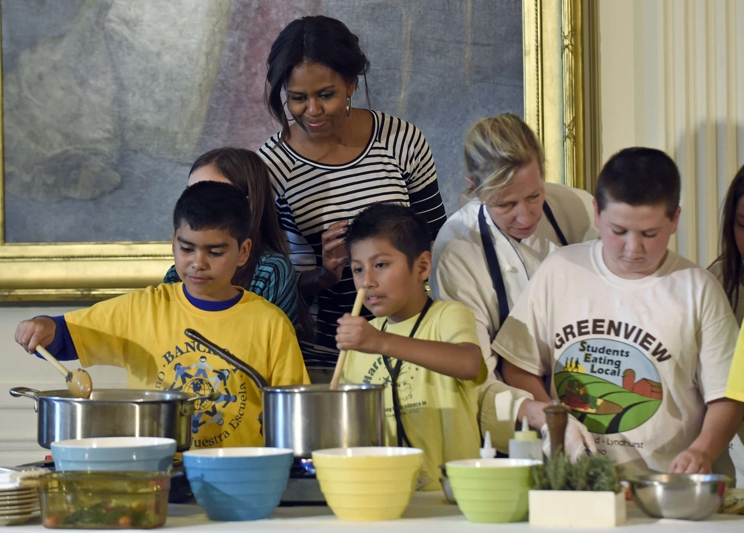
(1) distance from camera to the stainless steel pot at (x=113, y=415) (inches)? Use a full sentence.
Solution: The depth of the stainless steel pot at (x=113, y=415) is 100.8 inches.
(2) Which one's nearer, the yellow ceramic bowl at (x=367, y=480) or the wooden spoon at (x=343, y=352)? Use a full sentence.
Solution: Comparing the yellow ceramic bowl at (x=367, y=480) and the wooden spoon at (x=343, y=352), the smaller distance from the camera belongs to the yellow ceramic bowl.
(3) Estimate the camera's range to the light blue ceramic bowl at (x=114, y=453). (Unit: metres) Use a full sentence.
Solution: Seen from the camera, the light blue ceramic bowl at (x=114, y=453) lies at a depth of 2.415 metres.
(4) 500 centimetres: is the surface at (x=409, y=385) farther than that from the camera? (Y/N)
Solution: N
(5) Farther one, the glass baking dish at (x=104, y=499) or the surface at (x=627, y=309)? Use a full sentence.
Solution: Depth comparison of the glass baking dish at (x=104, y=499) and the surface at (x=627, y=309): the farther is the surface at (x=627, y=309).
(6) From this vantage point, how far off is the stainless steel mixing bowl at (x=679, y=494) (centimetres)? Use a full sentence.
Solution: Looking through the camera, the stainless steel mixing bowl at (x=679, y=494) is about 237.3 centimetres away.
